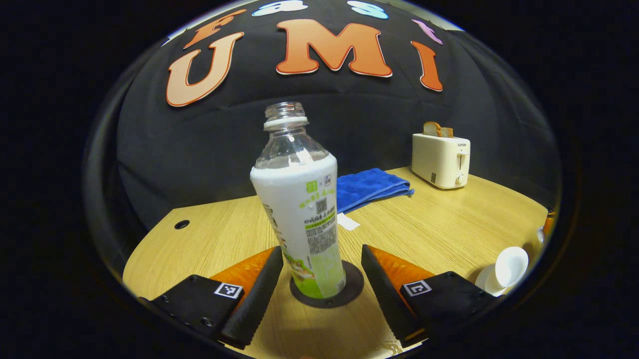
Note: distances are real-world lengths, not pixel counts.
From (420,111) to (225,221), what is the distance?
836 mm

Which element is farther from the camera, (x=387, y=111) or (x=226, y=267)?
(x=387, y=111)

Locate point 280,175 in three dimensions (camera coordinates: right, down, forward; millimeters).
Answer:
(-22, -5, 88)

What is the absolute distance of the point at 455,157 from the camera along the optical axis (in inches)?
13.00

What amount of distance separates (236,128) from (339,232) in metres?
0.445

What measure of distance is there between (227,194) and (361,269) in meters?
0.511

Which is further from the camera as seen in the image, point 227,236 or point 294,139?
point 227,236

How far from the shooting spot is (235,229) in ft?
1.057

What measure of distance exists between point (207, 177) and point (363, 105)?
0.614 metres

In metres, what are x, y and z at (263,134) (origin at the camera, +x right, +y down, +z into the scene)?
(-0.173, -0.172, 0.457)

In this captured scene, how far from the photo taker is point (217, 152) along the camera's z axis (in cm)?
44.2

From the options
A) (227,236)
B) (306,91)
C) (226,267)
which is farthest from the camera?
(306,91)

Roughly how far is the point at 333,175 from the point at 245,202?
437 mm

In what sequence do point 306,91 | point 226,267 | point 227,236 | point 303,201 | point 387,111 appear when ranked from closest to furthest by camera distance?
point 303,201 → point 226,267 → point 227,236 → point 306,91 → point 387,111

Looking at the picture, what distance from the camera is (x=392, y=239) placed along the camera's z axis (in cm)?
25.7

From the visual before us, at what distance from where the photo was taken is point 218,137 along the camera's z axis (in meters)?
0.423

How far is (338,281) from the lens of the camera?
14.6 centimetres

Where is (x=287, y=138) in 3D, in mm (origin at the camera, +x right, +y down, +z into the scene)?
(-20, -32, 98)

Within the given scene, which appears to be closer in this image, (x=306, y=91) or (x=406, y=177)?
(x=306, y=91)

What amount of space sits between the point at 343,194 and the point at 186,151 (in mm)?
554

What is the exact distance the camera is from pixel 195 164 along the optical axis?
435 mm

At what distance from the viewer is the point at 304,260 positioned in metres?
0.118

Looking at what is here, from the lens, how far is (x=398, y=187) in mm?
415
